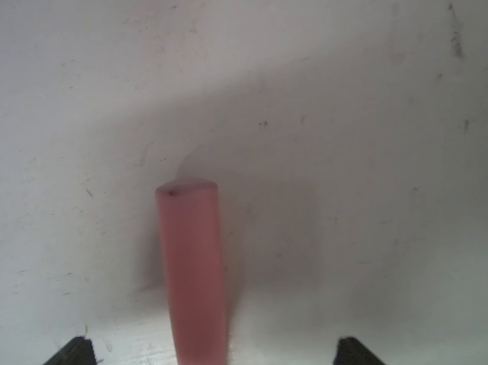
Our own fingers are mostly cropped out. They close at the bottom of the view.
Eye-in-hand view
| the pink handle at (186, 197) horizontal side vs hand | left |
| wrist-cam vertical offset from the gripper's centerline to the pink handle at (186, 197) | up: 46 mm |
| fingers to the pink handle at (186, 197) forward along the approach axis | 24 mm |
